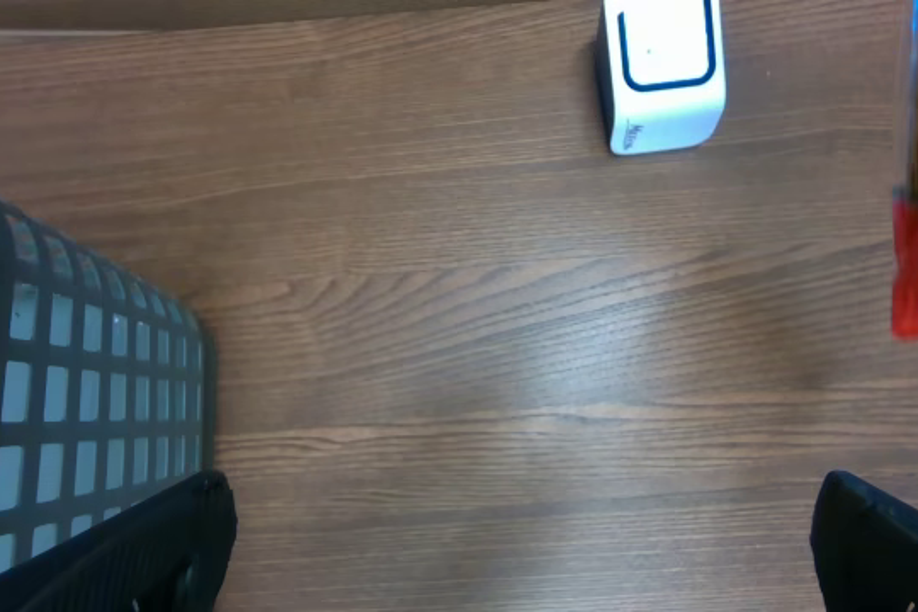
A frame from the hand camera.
1. L/R offset to the small white box scanner from the tips?
Roughly 4.4 inches to the right for the small white box scanner.
2. Suppose you drive the end effector forward by 40 inches. Would you still come up short of the small white box scanner? (yes/no)
no
